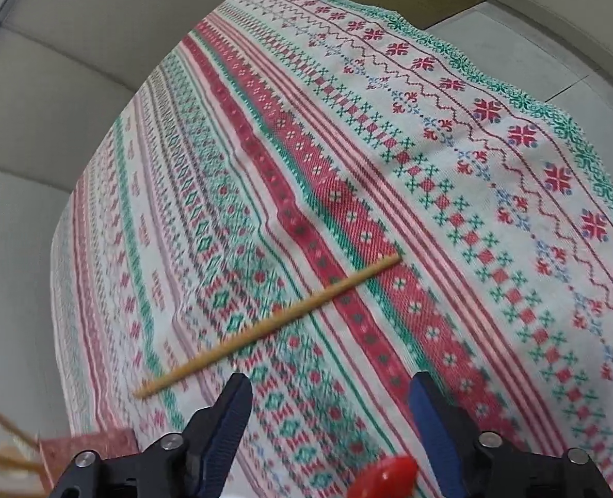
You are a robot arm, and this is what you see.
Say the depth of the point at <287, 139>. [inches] ~8.4 inches
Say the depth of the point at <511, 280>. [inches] ~4.8 inches
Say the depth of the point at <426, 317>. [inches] ~5.4 inches
